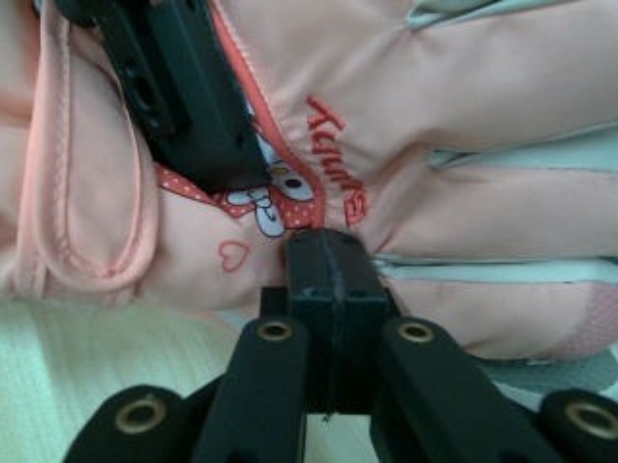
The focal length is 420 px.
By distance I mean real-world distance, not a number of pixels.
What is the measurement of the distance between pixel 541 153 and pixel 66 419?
135mm

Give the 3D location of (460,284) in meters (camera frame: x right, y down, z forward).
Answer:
(0.032, 0.011, 0.093)

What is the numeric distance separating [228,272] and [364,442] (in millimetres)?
52

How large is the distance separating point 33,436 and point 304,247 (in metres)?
0.095

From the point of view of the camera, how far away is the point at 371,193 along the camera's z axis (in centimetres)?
9.2

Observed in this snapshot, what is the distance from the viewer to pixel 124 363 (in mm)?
118

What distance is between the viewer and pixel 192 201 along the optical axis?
0.262 feet

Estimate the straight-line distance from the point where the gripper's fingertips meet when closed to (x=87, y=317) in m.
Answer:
0.072

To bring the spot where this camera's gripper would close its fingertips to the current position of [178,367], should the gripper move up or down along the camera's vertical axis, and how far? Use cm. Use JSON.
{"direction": "down", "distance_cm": 3.3}

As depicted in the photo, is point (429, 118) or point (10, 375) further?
point (10, 375)

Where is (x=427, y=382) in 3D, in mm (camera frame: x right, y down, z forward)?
(16, 21, 60)

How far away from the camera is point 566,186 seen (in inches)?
3.39

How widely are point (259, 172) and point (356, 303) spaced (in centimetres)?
3.1

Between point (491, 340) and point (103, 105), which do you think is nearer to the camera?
point (103, 105)

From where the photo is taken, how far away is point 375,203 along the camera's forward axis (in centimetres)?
9.3

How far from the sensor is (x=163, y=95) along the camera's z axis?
66 millimetres

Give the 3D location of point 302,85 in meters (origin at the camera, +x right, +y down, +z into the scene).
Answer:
(-0.002, -0.033, 0.094)

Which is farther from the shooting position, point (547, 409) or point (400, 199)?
point (400, 199)

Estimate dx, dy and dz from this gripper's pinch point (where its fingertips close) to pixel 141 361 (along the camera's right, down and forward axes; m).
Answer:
(-0.049, 0.032, 0.006)

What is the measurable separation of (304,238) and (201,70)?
41 mm

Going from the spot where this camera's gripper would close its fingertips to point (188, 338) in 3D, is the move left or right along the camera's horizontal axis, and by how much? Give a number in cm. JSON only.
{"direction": "left", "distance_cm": 3.6}

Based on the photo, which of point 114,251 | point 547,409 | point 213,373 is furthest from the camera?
point 213,373

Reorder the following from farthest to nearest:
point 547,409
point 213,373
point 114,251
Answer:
point 213,373
point 114,251
point 547,409

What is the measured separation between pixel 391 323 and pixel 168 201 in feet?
0.151

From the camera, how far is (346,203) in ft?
0.307

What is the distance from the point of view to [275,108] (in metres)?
0.086

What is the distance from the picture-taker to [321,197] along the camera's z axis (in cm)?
9.3
